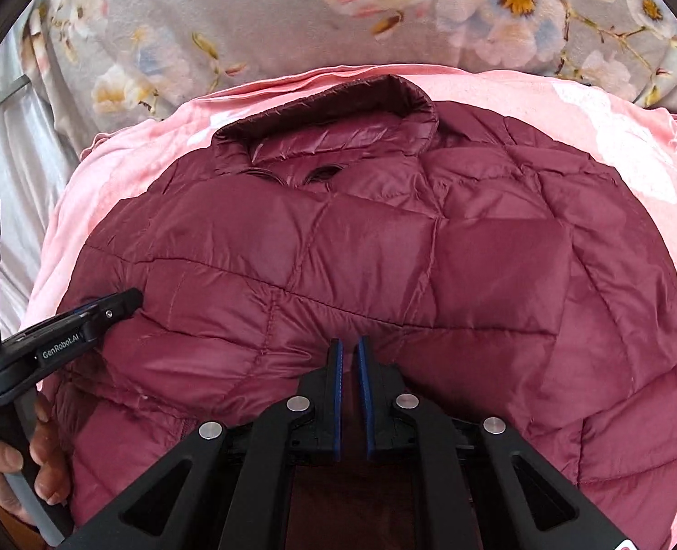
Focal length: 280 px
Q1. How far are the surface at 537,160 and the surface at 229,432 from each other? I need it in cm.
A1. 20.5 centimetres.

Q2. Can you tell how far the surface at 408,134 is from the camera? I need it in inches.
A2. 7.5 inches.

